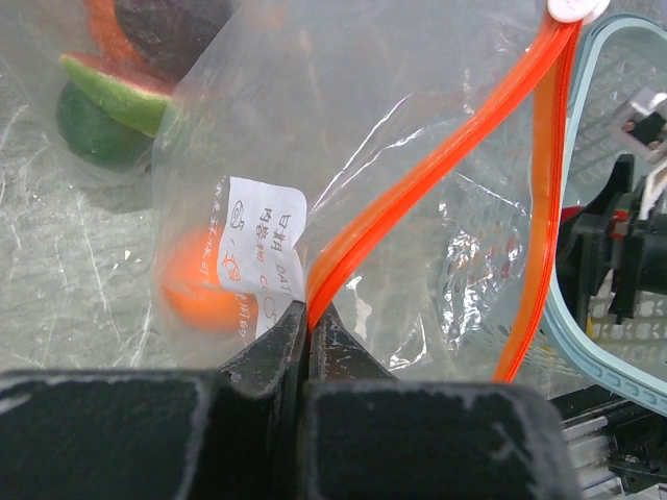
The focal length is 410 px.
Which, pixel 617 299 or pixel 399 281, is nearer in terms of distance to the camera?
pixel 617 299

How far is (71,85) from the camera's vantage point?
26.3 cm

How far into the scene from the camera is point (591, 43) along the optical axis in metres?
0.306

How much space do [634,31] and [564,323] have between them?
0.255 meters

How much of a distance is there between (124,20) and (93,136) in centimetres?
8.0

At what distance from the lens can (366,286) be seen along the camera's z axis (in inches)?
15.44

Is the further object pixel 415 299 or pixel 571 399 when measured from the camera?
pixel 571 399

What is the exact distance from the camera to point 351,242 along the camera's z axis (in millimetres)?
128

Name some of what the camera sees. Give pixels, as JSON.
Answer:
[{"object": "bag", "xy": [417, 156]}, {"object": "orange fruit", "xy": [198, 281]}]

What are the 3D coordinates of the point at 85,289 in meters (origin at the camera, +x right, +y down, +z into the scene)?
(-0.195, 0.029, 0.320)

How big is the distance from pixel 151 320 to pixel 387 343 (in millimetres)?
213

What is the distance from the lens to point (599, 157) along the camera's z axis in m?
0.430

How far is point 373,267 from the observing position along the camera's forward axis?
1.290 feet

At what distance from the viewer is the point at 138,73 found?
0.893ft

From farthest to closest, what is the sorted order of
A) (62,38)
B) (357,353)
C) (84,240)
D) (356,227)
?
1. (84,240)
2. (62,38)
3. (356,227)
4. (357,353)

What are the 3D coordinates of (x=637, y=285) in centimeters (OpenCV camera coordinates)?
(21.0, 2.3, 27.8)

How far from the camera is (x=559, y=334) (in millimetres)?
239

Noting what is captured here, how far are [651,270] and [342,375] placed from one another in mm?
284
